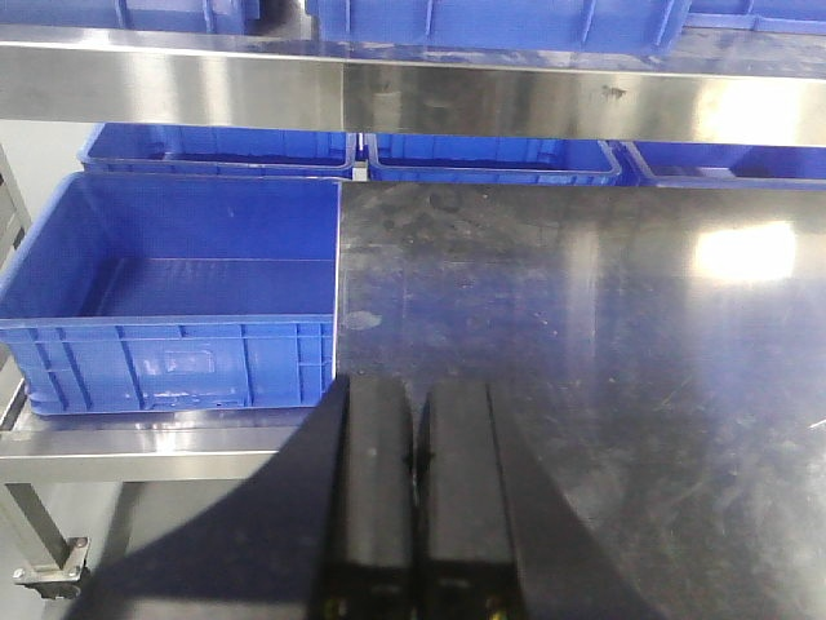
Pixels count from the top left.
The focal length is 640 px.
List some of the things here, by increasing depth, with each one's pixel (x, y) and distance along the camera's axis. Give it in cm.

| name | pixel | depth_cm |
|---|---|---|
| blue plastic crate | [129, 292] | 99.9 |
| blue plastic crate | [111, 147] | 103.6 |
| blue plastic crate | [407, 158] | 124.3 |

